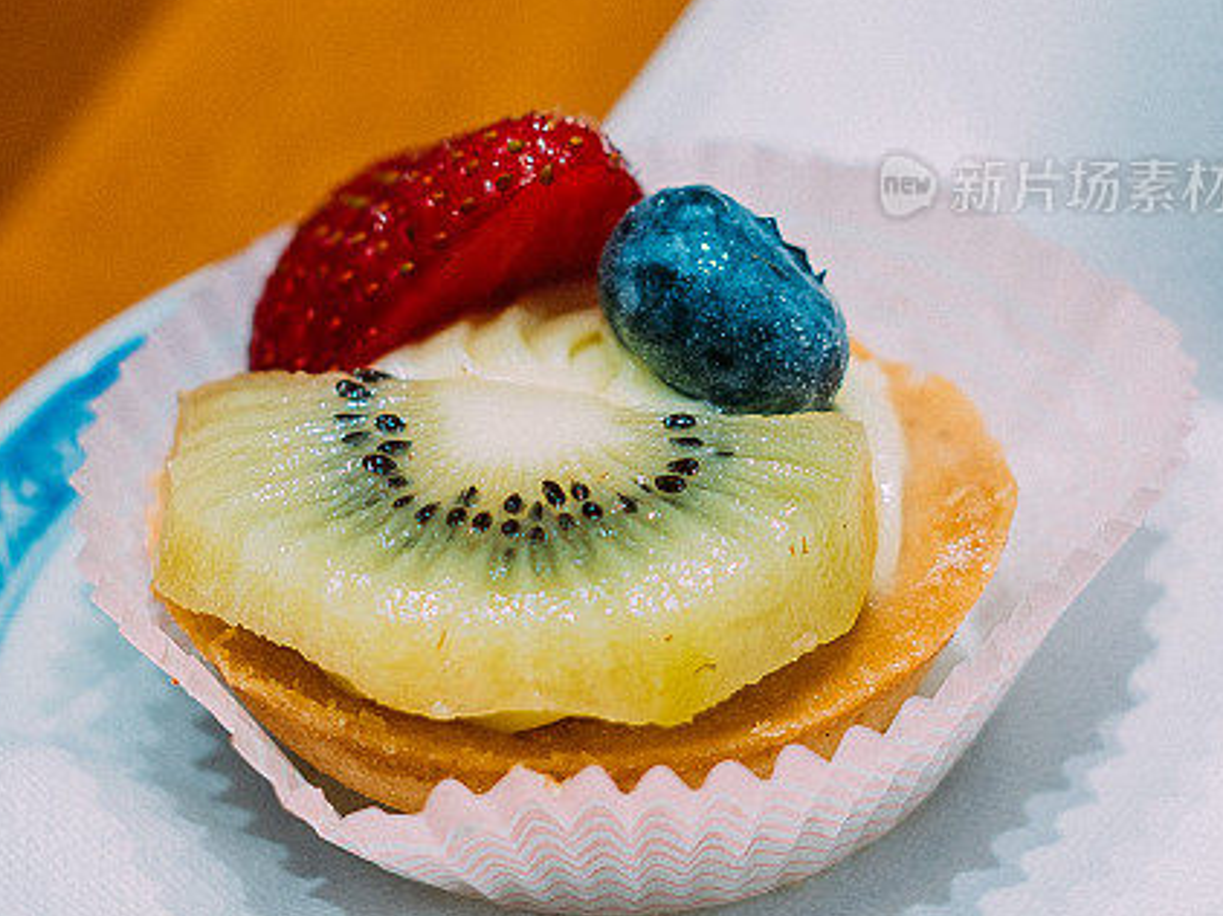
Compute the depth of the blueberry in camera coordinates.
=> 26.9 cm
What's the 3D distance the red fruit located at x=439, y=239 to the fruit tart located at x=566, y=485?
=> 2.5 cm
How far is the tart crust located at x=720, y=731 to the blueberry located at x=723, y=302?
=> 2.7 cm
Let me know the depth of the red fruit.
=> 28.2 cm
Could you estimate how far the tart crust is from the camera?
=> 26.0 cm
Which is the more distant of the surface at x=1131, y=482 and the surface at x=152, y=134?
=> The surface at x=152, y=134
